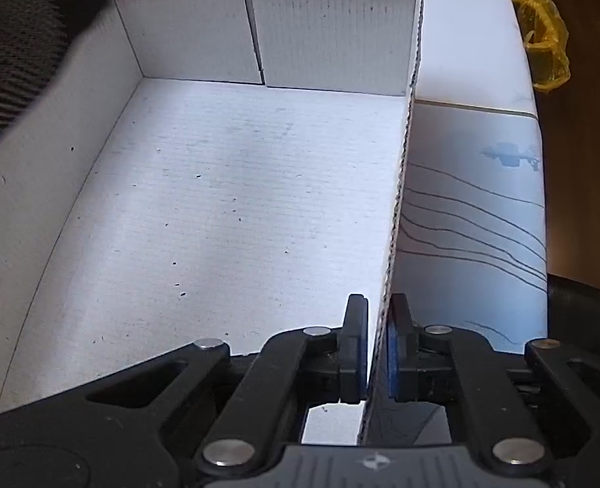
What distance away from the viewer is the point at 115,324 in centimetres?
25.6

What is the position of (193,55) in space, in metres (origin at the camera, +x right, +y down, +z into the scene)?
(-0.076, -0.125, 0.316)

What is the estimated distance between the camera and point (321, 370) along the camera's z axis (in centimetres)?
9.5

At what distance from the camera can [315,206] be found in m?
0.278

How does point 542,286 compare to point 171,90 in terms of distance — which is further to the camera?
point 171,90

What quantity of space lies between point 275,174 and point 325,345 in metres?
0.200

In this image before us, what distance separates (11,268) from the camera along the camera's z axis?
0.813ft

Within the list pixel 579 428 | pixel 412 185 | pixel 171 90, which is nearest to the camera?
pixel 579 428

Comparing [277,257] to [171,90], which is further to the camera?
[171,90]

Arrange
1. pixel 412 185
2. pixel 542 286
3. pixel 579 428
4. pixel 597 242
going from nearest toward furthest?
1. pixel 579 428
2. pixel 542 286
3. pixel 412 185
4. pixel 597 242

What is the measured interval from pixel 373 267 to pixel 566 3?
177.2cm

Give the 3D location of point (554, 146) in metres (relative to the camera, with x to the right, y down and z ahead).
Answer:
(0.662, -0.248, 1.163)

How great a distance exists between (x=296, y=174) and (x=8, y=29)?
0.185m

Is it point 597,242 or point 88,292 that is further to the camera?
point 597,242

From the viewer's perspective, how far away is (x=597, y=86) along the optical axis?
1257 mm

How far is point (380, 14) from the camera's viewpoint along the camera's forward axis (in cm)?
25.8

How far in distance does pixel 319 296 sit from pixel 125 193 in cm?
14.1

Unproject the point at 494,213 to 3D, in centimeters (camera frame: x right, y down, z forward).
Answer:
(10.9, -1.6, 26.4)

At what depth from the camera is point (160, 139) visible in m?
0.316

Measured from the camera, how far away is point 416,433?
19.4cm

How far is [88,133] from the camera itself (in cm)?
30.1

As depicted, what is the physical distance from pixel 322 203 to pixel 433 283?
7.6 cm

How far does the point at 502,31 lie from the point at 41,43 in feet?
1.096
